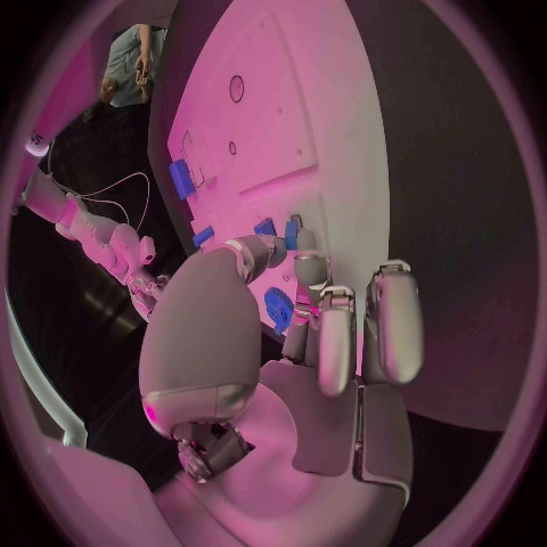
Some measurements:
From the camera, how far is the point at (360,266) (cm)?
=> 12.4 centimeters
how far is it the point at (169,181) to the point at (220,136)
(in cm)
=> 34.9 centimeters
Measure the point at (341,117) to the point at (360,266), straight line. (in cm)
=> 9.6 centimeters
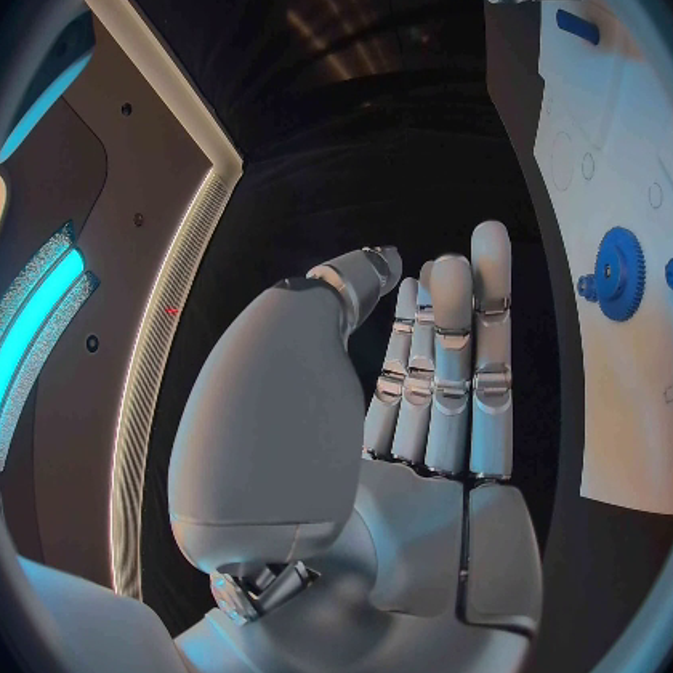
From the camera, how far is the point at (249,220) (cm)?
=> 119.2 centimeters
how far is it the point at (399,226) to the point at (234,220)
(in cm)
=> 110.4 centimeters
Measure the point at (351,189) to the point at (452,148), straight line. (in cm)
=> 48.1 centimeters
